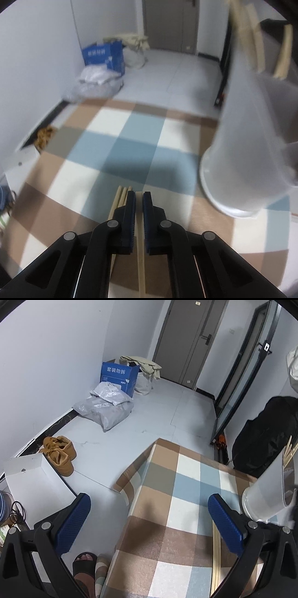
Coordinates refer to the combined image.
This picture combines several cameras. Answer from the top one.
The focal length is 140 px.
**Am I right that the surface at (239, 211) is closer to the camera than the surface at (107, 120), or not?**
Yes

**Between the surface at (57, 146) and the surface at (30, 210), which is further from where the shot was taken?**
surface at (57, 146)

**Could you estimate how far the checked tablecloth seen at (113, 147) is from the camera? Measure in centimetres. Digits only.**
21

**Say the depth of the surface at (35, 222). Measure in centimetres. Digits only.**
13

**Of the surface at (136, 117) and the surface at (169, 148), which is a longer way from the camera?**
surface at (136, 117)

